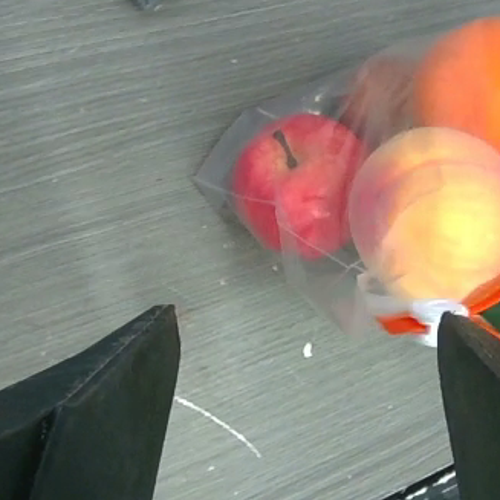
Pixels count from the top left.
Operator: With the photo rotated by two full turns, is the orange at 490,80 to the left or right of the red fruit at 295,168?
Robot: right
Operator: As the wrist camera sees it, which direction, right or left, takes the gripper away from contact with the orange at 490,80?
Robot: left
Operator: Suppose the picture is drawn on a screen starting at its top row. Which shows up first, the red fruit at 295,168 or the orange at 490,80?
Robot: the orange
